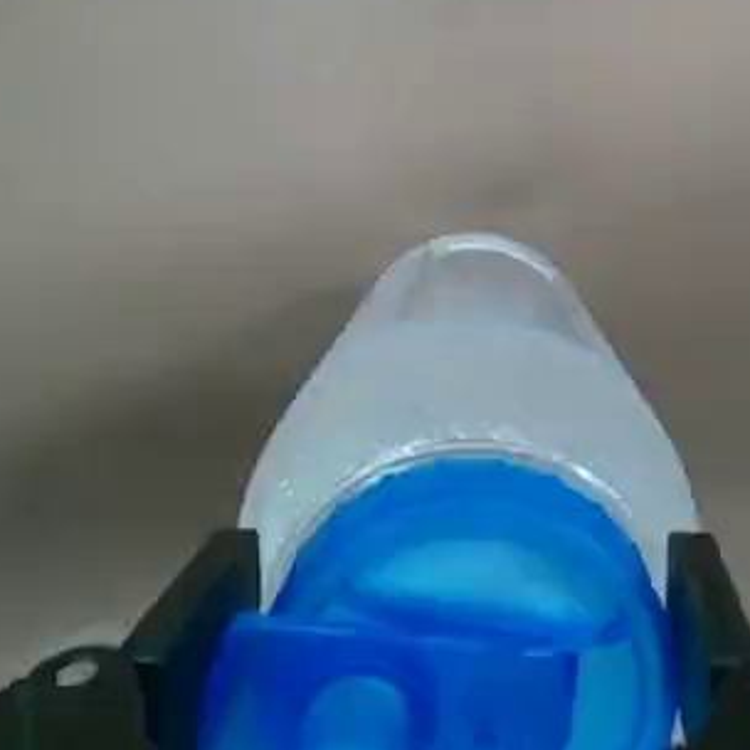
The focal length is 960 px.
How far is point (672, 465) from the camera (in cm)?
17.2
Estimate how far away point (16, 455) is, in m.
0.448
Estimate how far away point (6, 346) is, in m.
0.435
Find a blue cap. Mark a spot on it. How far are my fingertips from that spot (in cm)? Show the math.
Where the fingertips would meet: pixel (466, 566), depth ≈ 15.6 cm
Blue cap: pixel (455, 667), depth ≈ 12.1 cm
Ahead = object depth - fingertip depth = 12.1 - 15.6 = -3.5 cm
Right of the fingertips ≈ 0.0 cm
Down from the fingertips ≈ 0.2 cm
Straight-line distance = √(ahead² + right² + down²) = √((-3.5)² + 0.0² + 0.2²) = 3.5 cm
